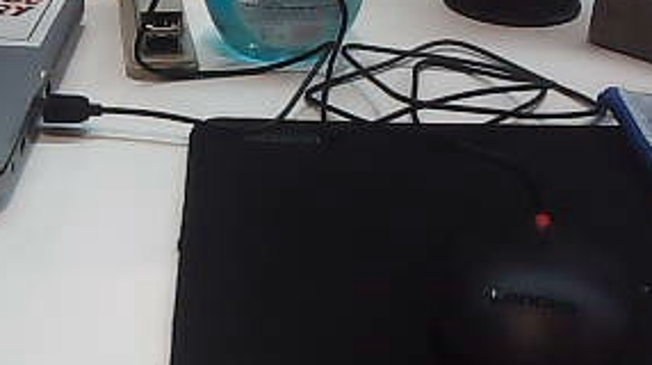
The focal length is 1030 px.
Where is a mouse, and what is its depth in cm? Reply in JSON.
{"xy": [534, 302], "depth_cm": 32.5}
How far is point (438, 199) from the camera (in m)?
0.44
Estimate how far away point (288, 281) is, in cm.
38.2
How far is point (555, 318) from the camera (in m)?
0.32
